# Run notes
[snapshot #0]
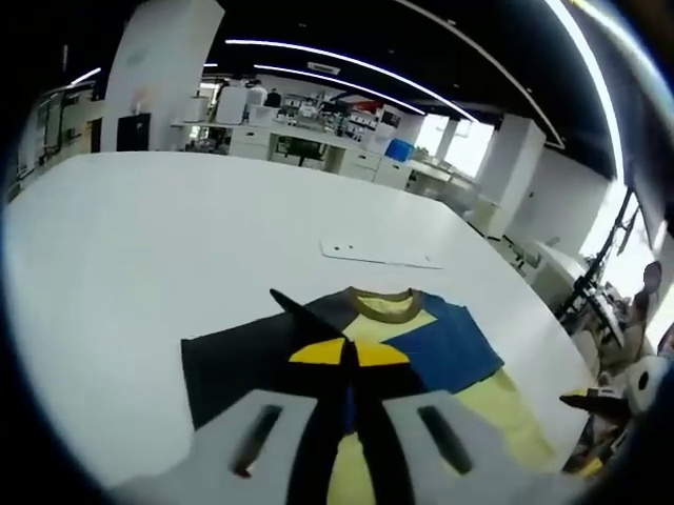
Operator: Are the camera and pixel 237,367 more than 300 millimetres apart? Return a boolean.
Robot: False
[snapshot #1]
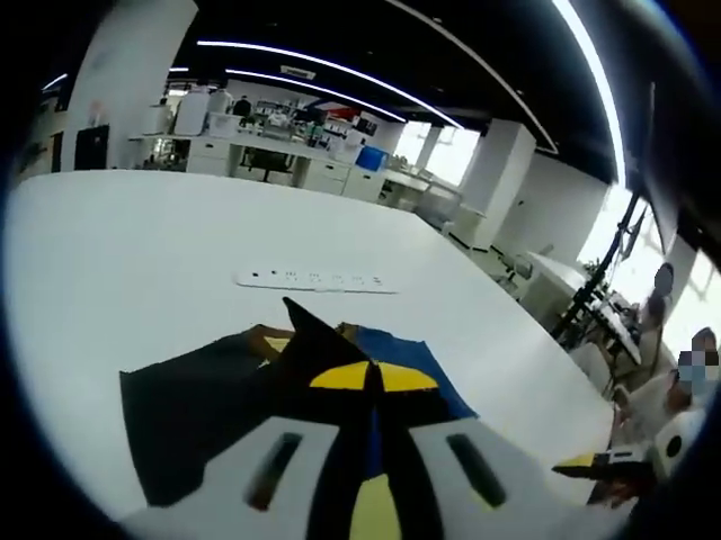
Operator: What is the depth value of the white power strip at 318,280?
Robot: About 404 millimetres.
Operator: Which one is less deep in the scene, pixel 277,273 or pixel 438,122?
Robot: Pixel 277,273.
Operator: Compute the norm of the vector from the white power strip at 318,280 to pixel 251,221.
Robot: About 251 millimetres.
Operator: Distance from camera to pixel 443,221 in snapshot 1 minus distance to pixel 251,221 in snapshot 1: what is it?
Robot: About 1968 millimetres.
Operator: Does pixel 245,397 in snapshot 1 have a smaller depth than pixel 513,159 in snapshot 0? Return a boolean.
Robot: True
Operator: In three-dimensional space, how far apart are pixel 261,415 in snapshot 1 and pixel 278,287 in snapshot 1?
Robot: About 212 millimetres.
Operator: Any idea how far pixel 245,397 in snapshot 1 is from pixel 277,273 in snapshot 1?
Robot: About 231 millimetres.
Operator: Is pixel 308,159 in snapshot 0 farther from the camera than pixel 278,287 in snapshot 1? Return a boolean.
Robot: True
